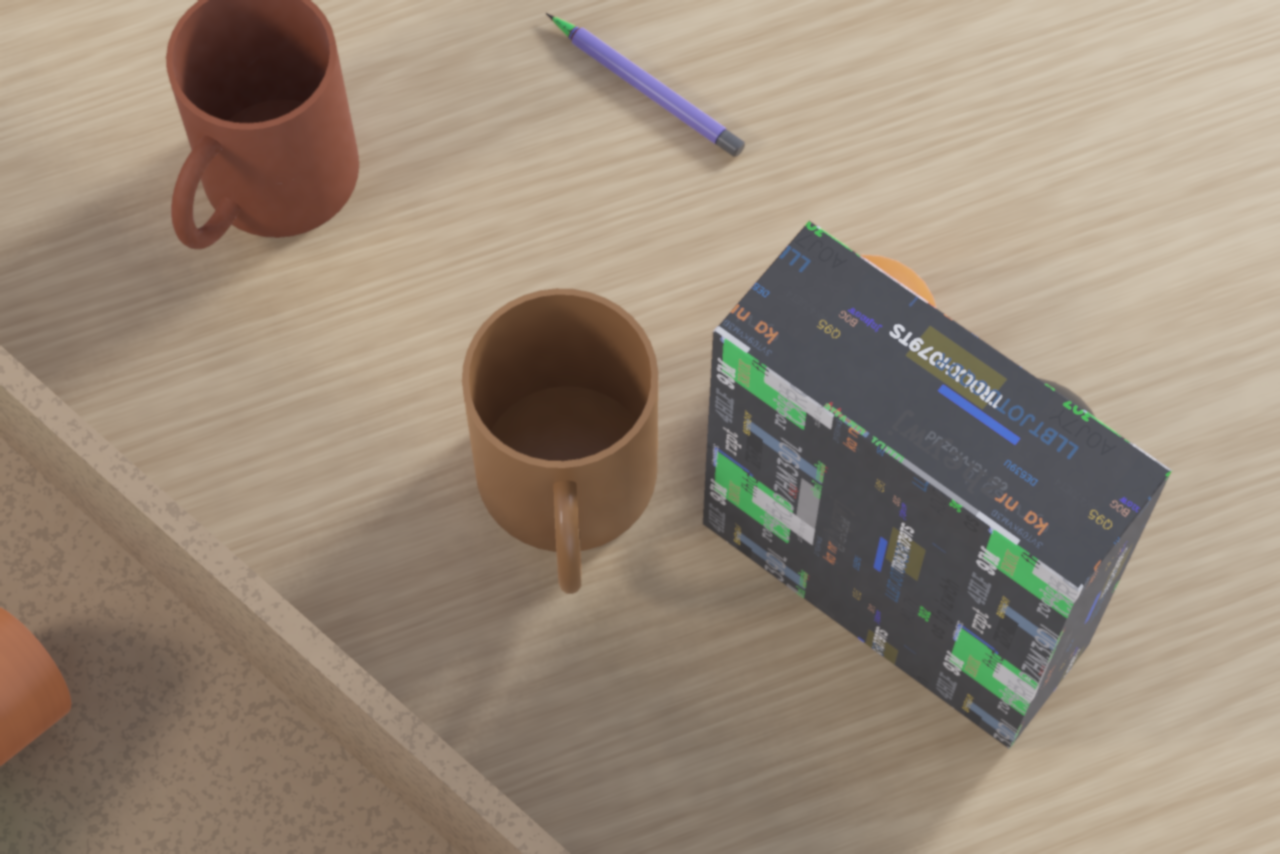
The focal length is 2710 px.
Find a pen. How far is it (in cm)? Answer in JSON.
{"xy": [651, 87], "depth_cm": 131.1}
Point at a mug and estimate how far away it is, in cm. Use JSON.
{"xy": [563, 408], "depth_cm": 125.0}
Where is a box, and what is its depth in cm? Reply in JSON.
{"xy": [917, 482], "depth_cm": 102.1}
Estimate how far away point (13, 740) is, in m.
1.144
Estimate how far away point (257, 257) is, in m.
1.286
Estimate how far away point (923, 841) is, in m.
1.174
